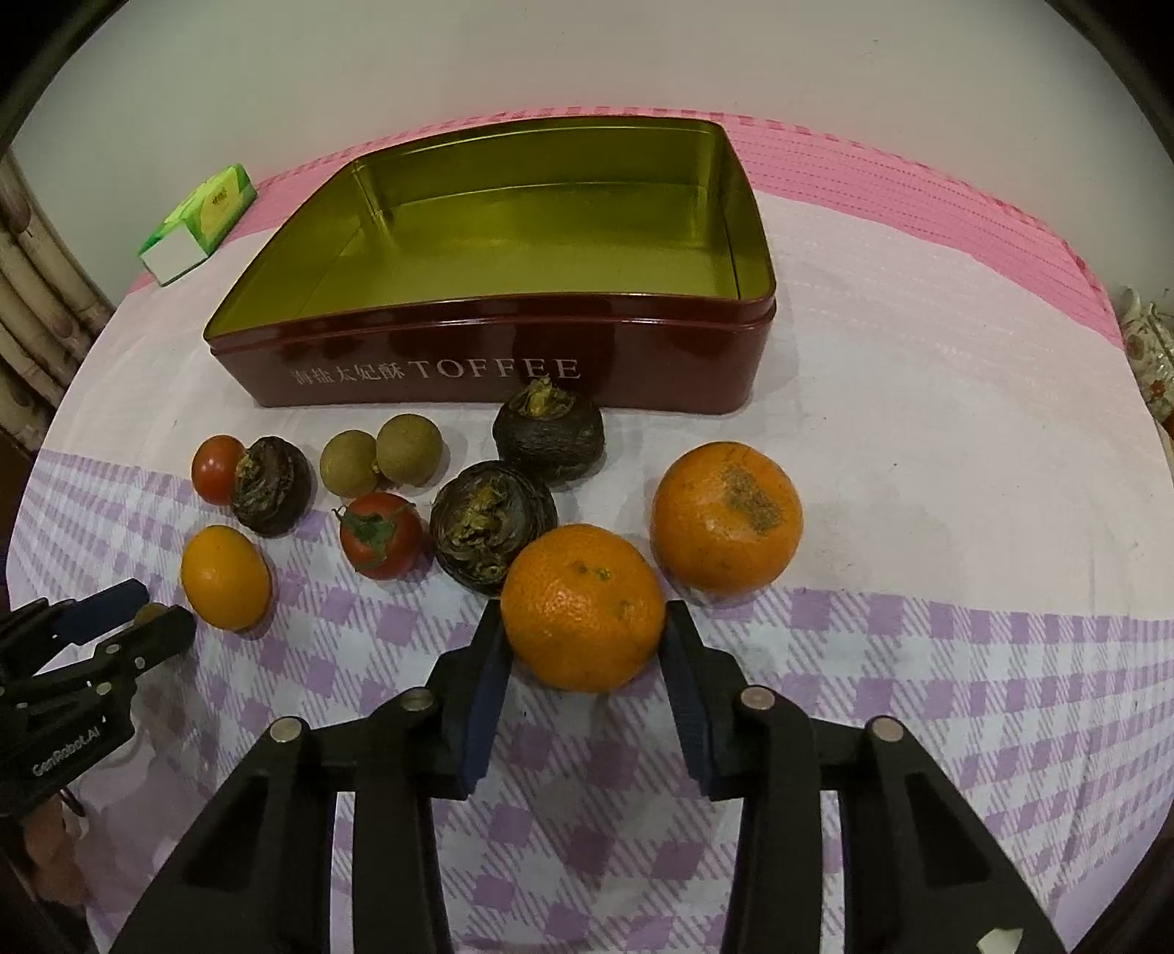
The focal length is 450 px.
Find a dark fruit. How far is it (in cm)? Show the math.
Pixel: (491, 508)
Edges: (444, 570), (526, 475)
Span in the image = sqrt((526 - 444)^2 + (570 - 475)^2) = 125 px
Real span: about 3.5 cm
Distance from the camera = focal length * real span / span in the image = 450 * 3.5 / 125 = 12.6 cm
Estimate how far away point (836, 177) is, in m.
0.234
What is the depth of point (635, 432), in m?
0.152
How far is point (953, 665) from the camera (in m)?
0.105
